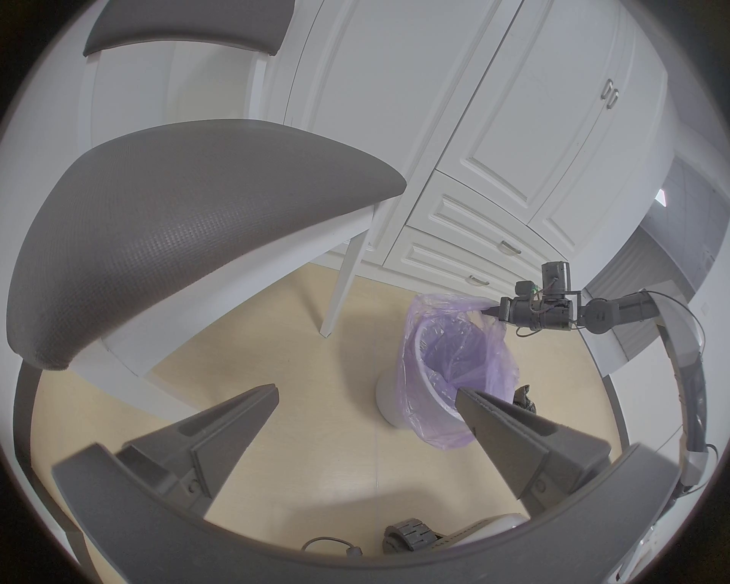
(1) Which is further into the scene, the point at (322,168) or the point at (504,282)?
Solution: the point at (504,282)
(2) please estimate depth for the point at (459,456)
Solution: roughly 40.9 cm
(3) Is it the point at (373,171) or the point at (526,219) that's closer to the camera?
Solution: the point at (373,171)
(4) Taking depth into account, what's the distance between the point at (526,219) and the point at (373,171)?
Solution: roughly 64.2 cm
(5) Please tell me the depth of the point at (380,345) as seen from the camera.
Solution: roughly 58.5 cm
(6) Distance from the point at (504,282) to the point at (264,240)?
Solution: roughly 92.0 cm
